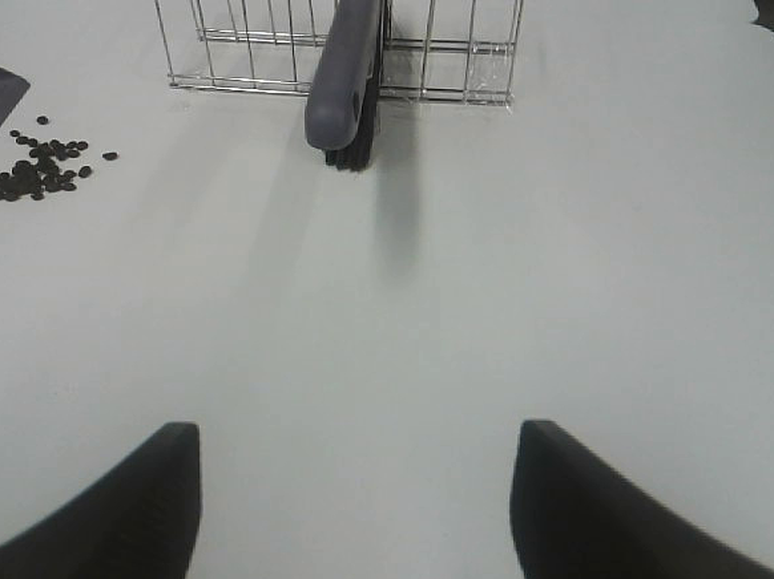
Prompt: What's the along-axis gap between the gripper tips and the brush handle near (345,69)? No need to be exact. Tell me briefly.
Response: The approach depth from the fingertips to the brush handle near (345,69) is about 279 millimetres.

